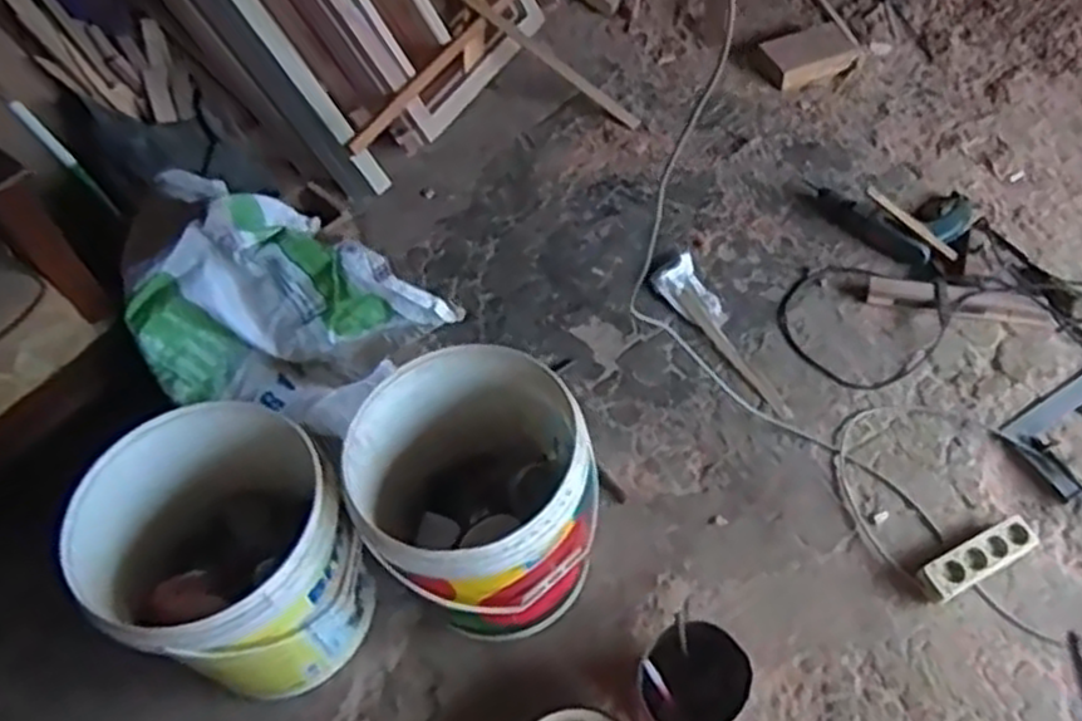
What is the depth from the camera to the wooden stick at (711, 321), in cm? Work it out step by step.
Opposite edges: (679, 253), (783, 419)
Physical size parallel to the image plane ≈ 36.4 cm
Apparent size = √((783 − 679)² + (419 − 253)²) = 196 px
Focal length ≈ 900 px
Depth = focal length × physical size / apparent size = 900 × 36.4 / 196 = 167.1 cm
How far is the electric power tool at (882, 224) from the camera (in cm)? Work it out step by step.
Opposite edges: (815, 207), (976, 218)
Physical size parallel to the image plane ≈ 33.1 cm
Apparent size = √((976 − 815)² + (218 − 207)²) = 161 px
Depth = focal length × physical size / apparent size = 900 × 33.1 / 161 = 185.0 cm
